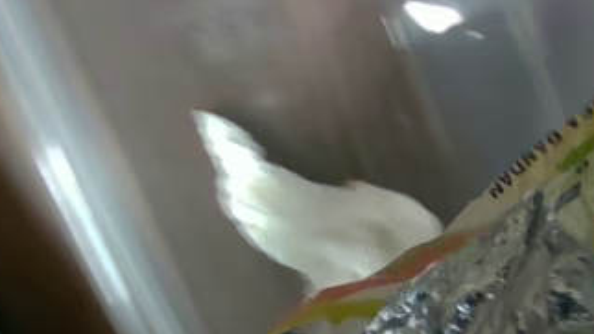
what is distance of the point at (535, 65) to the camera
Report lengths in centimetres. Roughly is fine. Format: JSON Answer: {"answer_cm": 25}
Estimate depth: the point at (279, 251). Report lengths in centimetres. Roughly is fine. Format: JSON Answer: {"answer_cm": 22}
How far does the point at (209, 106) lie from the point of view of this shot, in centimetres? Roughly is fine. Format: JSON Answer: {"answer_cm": 22}
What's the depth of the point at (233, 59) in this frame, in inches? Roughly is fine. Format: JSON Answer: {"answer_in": 9}
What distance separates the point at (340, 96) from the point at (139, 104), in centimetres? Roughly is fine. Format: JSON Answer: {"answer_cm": 8}
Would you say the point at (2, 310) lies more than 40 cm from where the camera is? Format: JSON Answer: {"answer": false}
